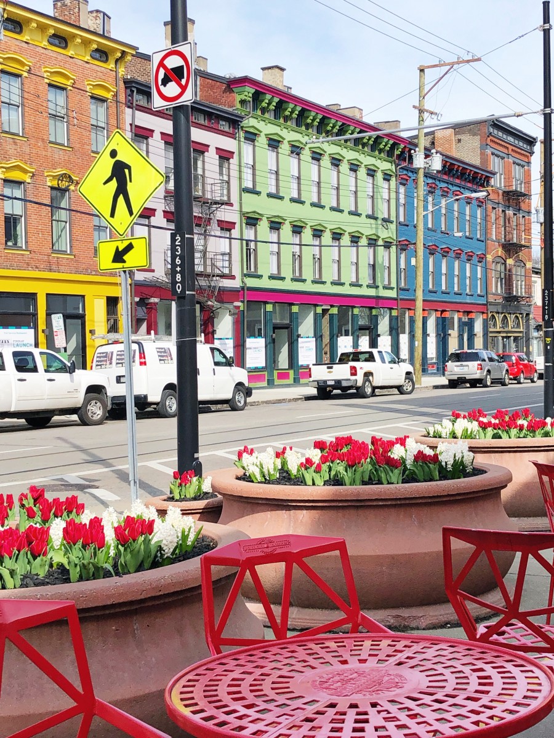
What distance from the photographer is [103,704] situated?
8.35 feet

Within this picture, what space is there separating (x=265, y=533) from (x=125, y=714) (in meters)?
3.34

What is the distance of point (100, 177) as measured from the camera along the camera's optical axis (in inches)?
311

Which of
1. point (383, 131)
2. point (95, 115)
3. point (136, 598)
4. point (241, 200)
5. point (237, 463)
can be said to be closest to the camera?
point (136, 598)

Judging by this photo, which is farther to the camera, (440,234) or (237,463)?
(440,234)

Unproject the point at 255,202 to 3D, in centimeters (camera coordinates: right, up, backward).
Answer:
(-89, 702, -3916)

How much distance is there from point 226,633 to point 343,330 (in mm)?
42746

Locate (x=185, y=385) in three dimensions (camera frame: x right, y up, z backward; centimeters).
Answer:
(-77, -14, -780)

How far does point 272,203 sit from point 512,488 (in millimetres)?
33207

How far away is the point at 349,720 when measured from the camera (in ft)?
7.14

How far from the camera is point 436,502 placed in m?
5.74

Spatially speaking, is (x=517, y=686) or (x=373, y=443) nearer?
(x=517, y=686)

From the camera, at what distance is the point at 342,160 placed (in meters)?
46.3

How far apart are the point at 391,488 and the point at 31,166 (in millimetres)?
26246

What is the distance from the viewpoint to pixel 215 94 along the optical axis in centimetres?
3931

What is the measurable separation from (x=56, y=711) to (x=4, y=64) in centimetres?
2837

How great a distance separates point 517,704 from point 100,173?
6.48 m

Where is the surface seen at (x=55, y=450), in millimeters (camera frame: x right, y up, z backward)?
(-3981, -1467, -16719)

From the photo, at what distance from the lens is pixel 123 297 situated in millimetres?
7270

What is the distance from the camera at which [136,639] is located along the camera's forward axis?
3662 millimetres

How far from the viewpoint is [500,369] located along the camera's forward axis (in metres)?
42.9

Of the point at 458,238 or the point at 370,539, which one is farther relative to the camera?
the point at 458,238

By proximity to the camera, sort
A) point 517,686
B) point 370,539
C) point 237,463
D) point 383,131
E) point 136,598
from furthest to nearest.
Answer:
point 383,131 > point 237,463 > point 370,539 > point 136,598 > point 517,686
